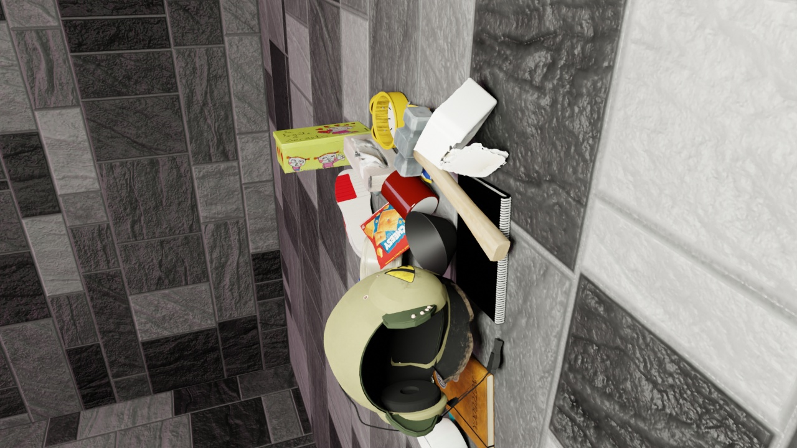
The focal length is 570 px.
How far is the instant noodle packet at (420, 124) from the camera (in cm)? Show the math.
Endpoints: (425, 106), (424, 181)
Real size ≈ 13.7 cm
Size in the image = sqrt((425 - 424)^2 + (181 - 106)^2) = 75 px
Distance from the camera = focal length * real size / size in the image = 570 * 13.7 / 75 = 104.1 cm
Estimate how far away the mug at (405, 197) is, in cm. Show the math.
Endpoints: (392, 171), (431, 214)
Real size ≈ 10.7 cm
Size in the image = sqrt((431 - 392)^2 + (214 - 171)^2) = 58 px
Distance from the camera = focal length * real size / size in the image = 570 * 10.7 / 58 = 105.2 cm
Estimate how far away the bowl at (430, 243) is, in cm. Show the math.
Endpoints: (431, 214), (431, 271)
Real size ≈ 10.0 cm
Size in the image = 271 - 214 = 57 px
Distance from the camera = focal length * real size / size in the image = 570 * 10.0 / 57 = 100.0 cm
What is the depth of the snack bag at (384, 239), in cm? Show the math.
Endpoints: (377, 210), (399, 257)
Real size ≈ 10.4 cm
Size in the image = sqrt((399 - 377)^2 + (257 - 210)^2) = 52 px
Distance from the camera = focal length * real size / size in the image = 570 * 10.4 / 52 = 114.0 cm
